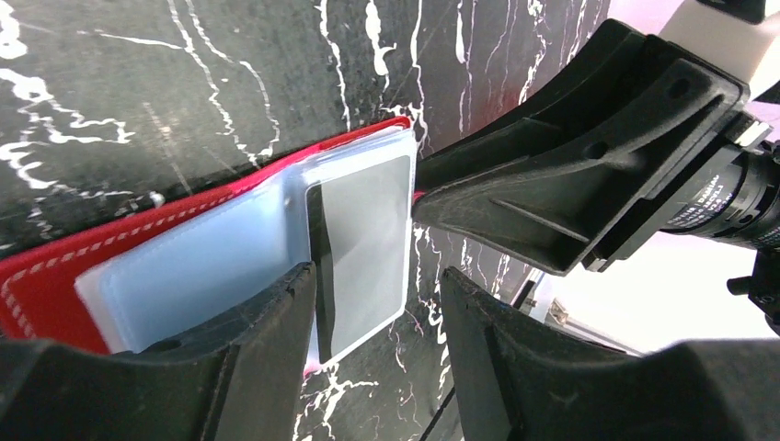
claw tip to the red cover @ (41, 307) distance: 3.8 in
